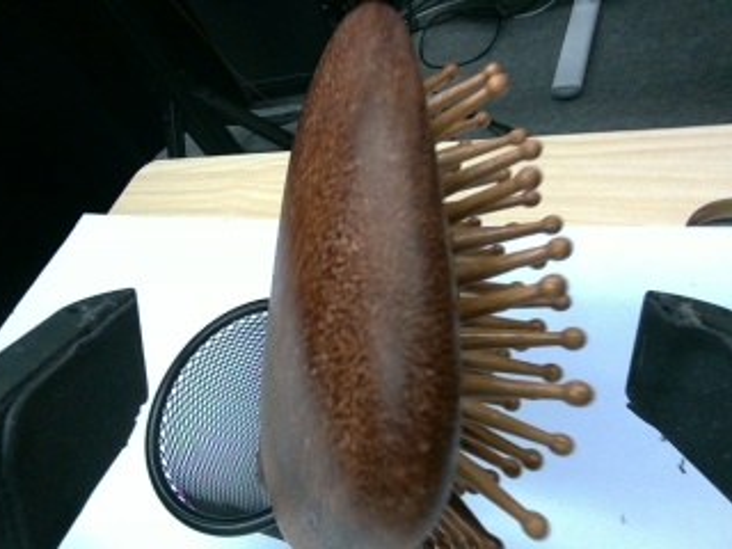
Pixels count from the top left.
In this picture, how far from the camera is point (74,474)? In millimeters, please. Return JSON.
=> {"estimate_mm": 65}
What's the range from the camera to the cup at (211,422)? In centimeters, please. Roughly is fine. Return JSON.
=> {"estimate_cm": 20}
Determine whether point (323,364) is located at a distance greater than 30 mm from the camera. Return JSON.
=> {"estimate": true}
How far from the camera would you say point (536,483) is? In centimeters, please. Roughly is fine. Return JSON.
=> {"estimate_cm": 22}
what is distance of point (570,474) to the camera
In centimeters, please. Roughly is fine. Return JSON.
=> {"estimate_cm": 22}
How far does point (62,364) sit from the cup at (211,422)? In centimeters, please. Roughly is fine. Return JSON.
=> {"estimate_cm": 15}
